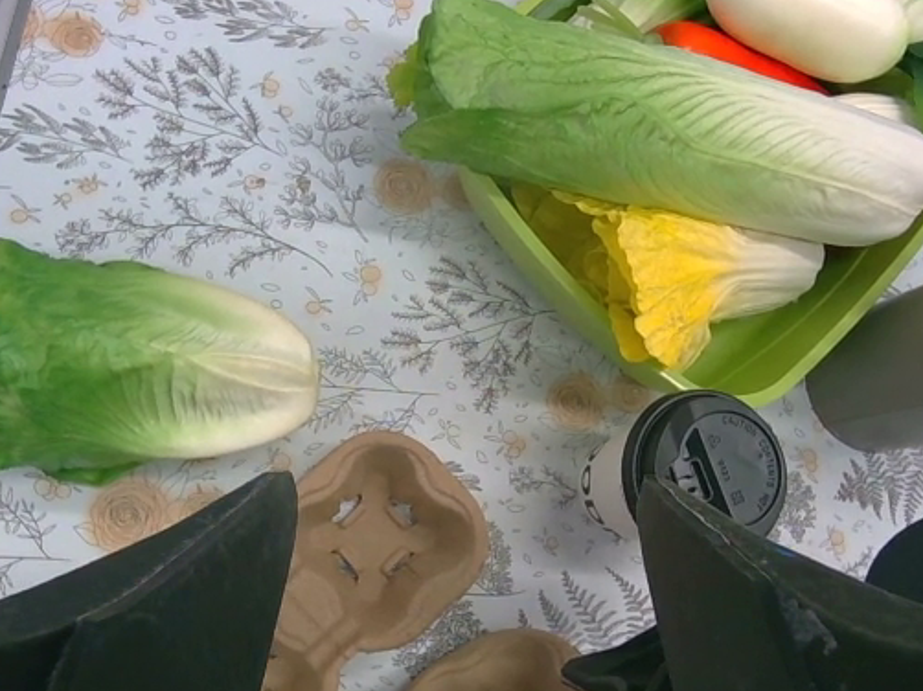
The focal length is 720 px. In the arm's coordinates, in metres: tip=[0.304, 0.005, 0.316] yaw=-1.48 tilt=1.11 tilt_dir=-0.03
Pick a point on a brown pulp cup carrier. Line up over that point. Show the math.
Brown pulp cup carrier: pixel (390, 537)
Going straight down, the gripper lands at: (346, 539)
Gap right in the image ≈ 0.025 m
Gap up in the image ≈ 0.003 m
Image right, in the arm's axes = (cos(yaw), sin(yaw)) = (cos(-1.48), sin(-1.48)) = (0.091, -0.996)
Image up, in the arm's axes = (-sin(yaw), cos(yaw)) = (0.996, 0.091)
Move = gap right · image right + gap up · image up = 0.025 · (0.091, -0.996) + 0.003 · (0.996, 0.091) = (0.005, -0.025) m
Target = tip + move = (0.304, 0.005) + (0.005, -0.025) = (0.309, -0.020) m
Length of the move = √(0.005² + (-0.025)²) = 0.025 m
Lined up to begin with (within 0.02 m)? 0.025 ≥ 0.02, so no
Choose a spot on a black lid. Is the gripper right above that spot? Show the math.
Black lid: pixel (697, 440)
Going straight down, the gripper lands at: (346, 539)
Gap right in the image ≈ 0.163 m
Gap up in the image ≈ 0.048 m
Image right, in the arm's axes = (cos(yaw), sin(yaw)) = (cos(-1.48), sin(-1.48)) = (0.091, -0.996)
Image up, in the arm's axes = (-sin(yaw), cos(yaw)) = (0.996, 0.091)
Move = gap right · image right + gap up · image up = 0.163 · (0.091, -0.996) + 0.048 · (0.996, 0.091) = (0.063, -0.158) m
Target = tip + move = (0.304, 0.005) + (0.063, -0.158) = (0.367, -0.153) m
Length of the move = √(0.063² + (-0.158)²) = 0.170 m
Lined up (within 0.02 m)? 0.170 ≥ 0.02, so no
